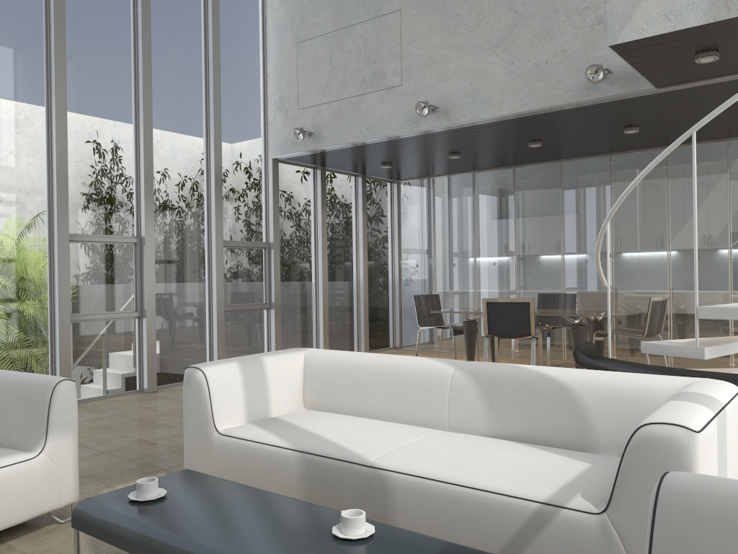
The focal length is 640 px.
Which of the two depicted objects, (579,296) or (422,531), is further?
(579,296)

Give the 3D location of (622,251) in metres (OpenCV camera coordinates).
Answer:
(3.22, -0.33, 8.12)

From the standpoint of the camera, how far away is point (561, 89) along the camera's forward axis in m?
5.79

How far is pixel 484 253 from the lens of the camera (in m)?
9.34

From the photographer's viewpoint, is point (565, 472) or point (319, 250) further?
point (319, 250)

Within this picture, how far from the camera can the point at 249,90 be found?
793 cm

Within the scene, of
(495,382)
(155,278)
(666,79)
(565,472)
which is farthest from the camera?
(155,278)

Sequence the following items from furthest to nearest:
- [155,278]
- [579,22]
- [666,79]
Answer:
[155,278], [579,22], [666,79]

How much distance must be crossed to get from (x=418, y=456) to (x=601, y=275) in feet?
7.02

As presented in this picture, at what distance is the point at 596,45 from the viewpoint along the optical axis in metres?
5.59

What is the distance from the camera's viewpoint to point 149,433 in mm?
4899

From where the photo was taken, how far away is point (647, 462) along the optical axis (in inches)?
80.3

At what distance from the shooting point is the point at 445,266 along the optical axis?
9.72 meters

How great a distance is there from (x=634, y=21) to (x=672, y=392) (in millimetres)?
2679

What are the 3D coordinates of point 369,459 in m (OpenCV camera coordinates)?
(0.00, 0.80, 2.80)

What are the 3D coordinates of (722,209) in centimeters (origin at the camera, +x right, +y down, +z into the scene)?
(411, -78, 743)

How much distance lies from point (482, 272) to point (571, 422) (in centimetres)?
656

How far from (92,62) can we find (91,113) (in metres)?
0.51

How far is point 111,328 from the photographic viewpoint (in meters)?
6.44

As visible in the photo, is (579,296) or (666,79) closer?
(666,79)

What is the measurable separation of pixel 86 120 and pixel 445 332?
5.75 meters

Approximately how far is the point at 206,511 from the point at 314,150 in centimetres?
593

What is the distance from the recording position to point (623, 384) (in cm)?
282
